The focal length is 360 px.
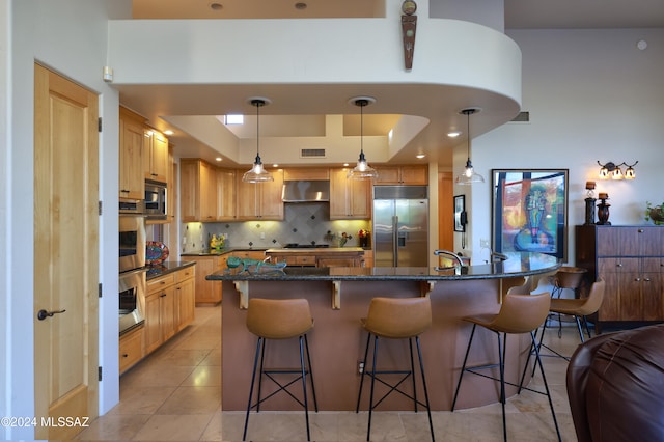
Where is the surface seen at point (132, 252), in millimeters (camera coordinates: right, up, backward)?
(-1837, -291, -3336)

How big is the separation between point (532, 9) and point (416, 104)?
2.43 meters

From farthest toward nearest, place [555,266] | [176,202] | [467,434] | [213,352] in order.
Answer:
[176,202] → [213,352] → [555,266] → [467,434]

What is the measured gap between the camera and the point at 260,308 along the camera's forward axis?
7.75 ft

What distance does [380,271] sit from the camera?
9.07ft

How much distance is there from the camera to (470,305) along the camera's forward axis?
282 cm

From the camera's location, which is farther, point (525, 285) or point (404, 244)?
point (404, 244)

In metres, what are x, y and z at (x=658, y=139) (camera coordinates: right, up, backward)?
(4.21, 1.05, -4.68)

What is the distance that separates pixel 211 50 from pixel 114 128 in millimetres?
951

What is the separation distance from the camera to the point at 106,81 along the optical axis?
2.65 metres

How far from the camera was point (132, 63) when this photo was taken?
2672 mm

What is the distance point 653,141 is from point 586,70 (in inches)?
49.6

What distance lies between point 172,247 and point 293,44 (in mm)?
4185

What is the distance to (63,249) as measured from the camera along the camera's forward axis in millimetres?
2301

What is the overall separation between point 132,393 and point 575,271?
4.68 metres

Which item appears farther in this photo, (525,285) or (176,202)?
(176,202)

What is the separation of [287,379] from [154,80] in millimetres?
2444

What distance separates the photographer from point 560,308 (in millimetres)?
3098

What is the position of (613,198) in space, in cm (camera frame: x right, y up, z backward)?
(360, 29, -464)

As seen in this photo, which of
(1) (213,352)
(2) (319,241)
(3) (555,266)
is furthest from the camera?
(2) (319,241)

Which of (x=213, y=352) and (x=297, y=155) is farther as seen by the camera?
(x=297, y=155)

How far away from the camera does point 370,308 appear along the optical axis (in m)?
2.40

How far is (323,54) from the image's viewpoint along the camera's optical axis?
268cm
